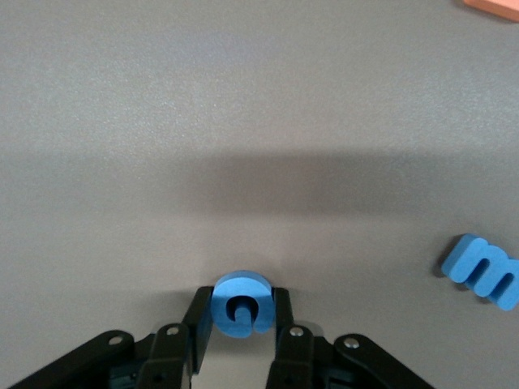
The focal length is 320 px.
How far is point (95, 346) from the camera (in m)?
0.105
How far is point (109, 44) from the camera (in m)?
0.138
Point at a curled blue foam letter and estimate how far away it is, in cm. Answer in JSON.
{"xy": [242, 301], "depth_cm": 15.7}
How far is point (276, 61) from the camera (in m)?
0.140
